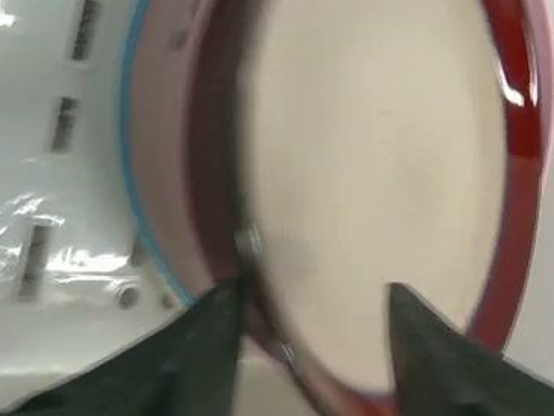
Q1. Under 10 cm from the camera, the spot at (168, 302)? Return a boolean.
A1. false

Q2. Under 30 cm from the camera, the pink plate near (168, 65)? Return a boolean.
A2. true

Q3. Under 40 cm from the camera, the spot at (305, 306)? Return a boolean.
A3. true

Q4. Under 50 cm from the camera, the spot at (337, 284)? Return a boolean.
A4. true

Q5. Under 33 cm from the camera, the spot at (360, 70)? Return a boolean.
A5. true

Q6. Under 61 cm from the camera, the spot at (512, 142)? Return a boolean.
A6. true

